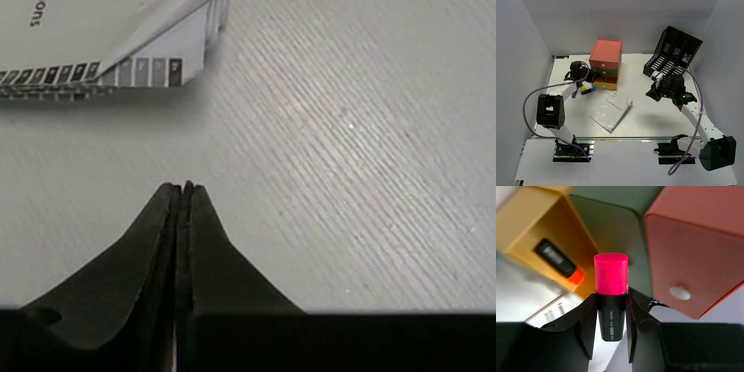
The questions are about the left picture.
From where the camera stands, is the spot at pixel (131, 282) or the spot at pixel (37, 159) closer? The spot at pixel (131, 282).
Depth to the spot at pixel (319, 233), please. It's about 32.0 centimeters away.
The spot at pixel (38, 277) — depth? Its depth is about 32.2 centimeters.
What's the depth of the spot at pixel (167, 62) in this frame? I'd say 28.8 centimeters.
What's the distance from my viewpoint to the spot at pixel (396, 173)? It's roughly 32.2 centimeters from the lens.
